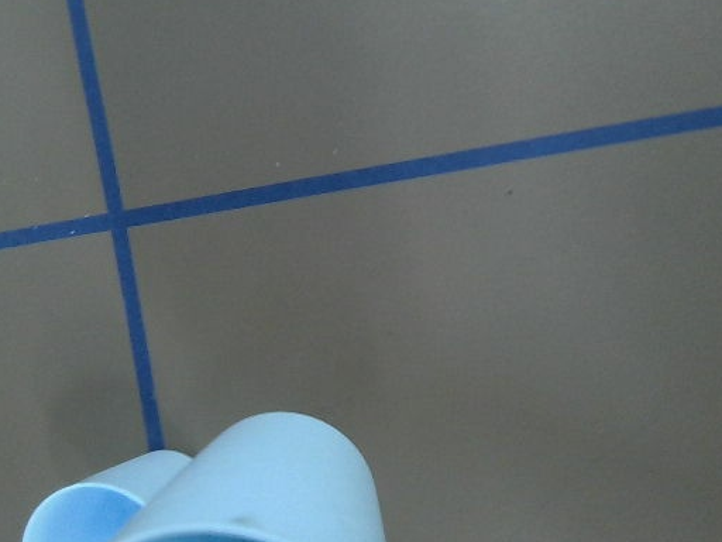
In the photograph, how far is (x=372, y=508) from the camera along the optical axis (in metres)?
0.160

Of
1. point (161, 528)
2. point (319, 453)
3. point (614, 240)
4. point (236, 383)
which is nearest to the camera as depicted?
point (161, 528)

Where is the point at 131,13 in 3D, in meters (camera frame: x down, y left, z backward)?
(-0.145, 0.129, -0.361)

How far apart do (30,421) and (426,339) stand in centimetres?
24.2

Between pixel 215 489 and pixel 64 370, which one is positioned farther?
pixel 64 370

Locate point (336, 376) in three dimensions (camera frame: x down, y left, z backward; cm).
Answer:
(5.8, 1.4, -35.6)

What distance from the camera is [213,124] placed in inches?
14.12

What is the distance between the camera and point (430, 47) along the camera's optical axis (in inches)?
13.44

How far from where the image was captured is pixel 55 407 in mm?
379

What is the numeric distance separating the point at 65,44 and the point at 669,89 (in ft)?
1.072

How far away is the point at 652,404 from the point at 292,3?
0.281 meters

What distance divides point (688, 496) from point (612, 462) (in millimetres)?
40

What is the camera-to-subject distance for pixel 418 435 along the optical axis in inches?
13.85

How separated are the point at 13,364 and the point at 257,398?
0.500ft

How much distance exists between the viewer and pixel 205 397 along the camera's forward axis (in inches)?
14.44

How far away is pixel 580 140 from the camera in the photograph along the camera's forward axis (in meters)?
0.334

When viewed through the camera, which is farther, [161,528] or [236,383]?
[236,383]

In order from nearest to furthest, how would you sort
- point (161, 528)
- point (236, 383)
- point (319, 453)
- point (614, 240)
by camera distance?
point (161, 528)
point (319, 453)
point (614, 240)
point (236, 383)

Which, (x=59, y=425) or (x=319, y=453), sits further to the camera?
(x=59, y=425)

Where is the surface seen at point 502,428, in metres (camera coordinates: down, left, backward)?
(0.083, -0.074, -0.346)

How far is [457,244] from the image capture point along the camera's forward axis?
13.56 inches

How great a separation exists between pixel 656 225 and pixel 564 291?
2.16 inches

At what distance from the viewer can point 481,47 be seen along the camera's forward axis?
0.338 metres
